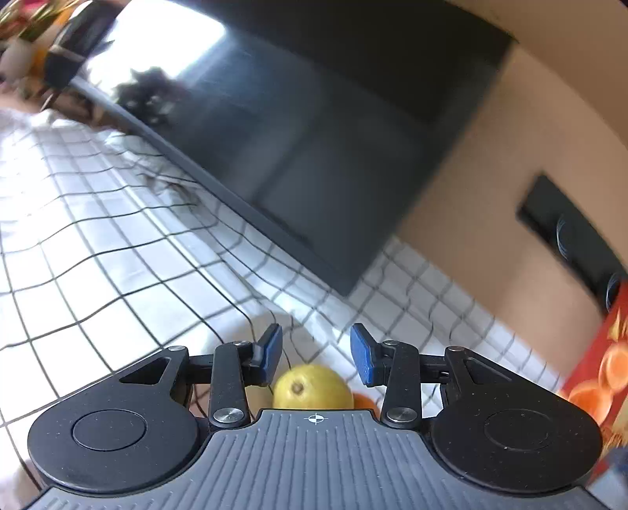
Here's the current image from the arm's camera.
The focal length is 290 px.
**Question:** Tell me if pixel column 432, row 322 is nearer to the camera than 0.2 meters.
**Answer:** No

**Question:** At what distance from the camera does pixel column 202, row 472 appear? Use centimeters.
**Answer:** 4.1 centimeters, roughly.

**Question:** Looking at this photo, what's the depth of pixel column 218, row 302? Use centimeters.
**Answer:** The camera is 22.4 centimeters from pixel column 218, row 302.

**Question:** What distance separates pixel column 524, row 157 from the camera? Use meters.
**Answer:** The depth is 0.346 meters.

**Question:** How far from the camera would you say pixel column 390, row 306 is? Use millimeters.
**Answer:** Pixel column 390, row 306 sits about 365 millimeters away.

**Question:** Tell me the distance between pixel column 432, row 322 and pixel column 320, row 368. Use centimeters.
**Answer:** They're about 23.2 centimeters apart.

